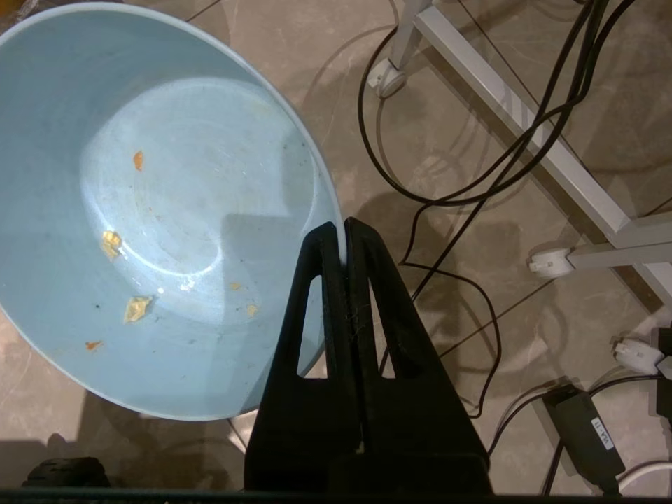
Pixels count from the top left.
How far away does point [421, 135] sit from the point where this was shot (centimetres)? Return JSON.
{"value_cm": 64.5}

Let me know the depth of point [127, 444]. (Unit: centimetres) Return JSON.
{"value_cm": 59.5}

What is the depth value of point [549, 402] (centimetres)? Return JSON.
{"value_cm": 60.8}

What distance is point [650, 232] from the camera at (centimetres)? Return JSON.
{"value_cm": 42.4}

